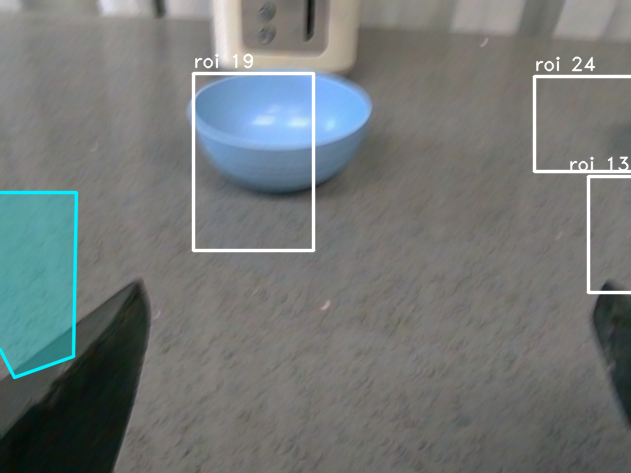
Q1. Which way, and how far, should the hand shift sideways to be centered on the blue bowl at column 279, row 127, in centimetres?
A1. left: 4.0 cm

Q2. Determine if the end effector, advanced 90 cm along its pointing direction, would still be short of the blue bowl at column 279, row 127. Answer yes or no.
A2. no

